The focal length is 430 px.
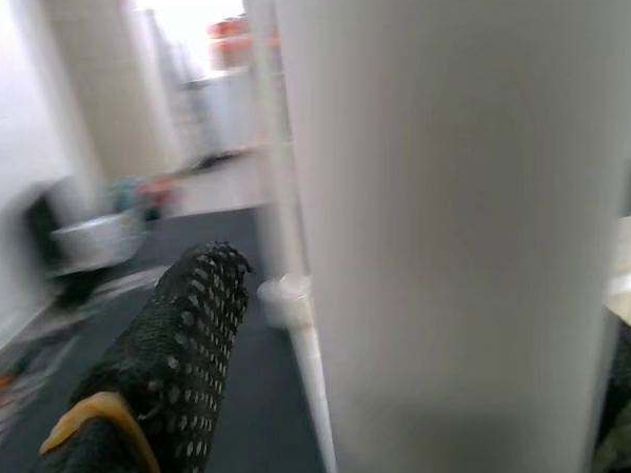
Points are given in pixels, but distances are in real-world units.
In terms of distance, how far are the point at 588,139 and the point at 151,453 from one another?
71mm

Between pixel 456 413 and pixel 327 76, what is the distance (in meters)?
0.052

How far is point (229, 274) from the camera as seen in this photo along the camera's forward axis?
3.32 inches

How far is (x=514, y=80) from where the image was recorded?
48 millimetres

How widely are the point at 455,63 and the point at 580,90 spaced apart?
0.59 inches

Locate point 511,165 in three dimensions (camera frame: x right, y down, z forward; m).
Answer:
(0.023, -0.008, 0.051)

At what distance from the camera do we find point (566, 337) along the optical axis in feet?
0.197

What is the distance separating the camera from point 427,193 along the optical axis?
0.054m

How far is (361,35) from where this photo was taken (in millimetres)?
53

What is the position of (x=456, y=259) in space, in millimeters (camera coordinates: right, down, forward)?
(18, 3, 55)

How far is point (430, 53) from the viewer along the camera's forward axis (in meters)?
0.048

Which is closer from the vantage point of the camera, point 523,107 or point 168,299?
point 523,107

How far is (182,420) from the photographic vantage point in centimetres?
6.1

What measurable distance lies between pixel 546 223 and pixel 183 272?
0.197 ft

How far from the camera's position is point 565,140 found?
0.165 ft

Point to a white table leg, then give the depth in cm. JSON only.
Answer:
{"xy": [440, 231], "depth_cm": 5.5}

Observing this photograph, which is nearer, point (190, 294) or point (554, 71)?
point (554, 71)
